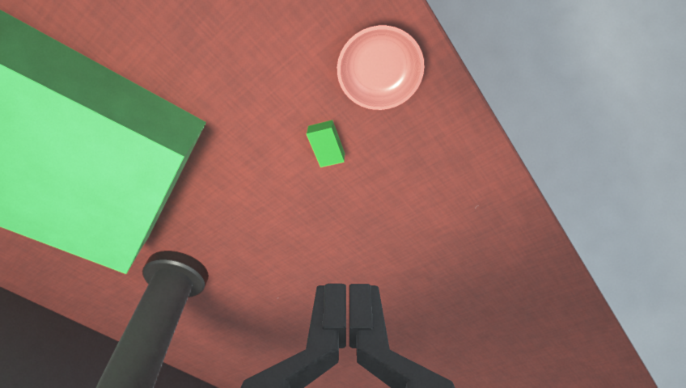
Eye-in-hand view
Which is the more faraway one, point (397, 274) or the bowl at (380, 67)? point (397, 274)
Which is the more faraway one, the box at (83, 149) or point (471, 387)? point (471, 387)
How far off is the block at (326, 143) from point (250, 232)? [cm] about 18.9 centimeters
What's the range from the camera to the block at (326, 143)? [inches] about 15.2 inches
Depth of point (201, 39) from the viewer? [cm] about 34.0 centimeters
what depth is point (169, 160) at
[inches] about 13.8 inches
